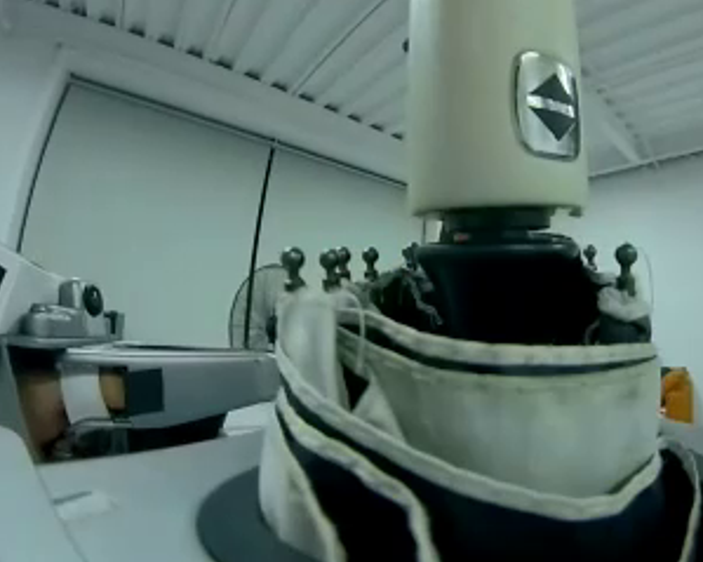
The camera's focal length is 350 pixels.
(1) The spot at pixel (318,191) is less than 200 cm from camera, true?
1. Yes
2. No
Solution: 2
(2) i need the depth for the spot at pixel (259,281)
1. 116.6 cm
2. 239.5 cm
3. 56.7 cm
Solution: 2
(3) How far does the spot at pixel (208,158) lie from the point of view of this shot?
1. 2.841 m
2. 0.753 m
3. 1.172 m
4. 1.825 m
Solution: 1
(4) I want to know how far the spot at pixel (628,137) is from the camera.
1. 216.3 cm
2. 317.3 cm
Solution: 1
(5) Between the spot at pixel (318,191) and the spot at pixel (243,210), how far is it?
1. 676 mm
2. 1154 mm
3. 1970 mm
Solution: 1
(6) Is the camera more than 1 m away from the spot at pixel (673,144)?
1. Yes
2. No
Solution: 1
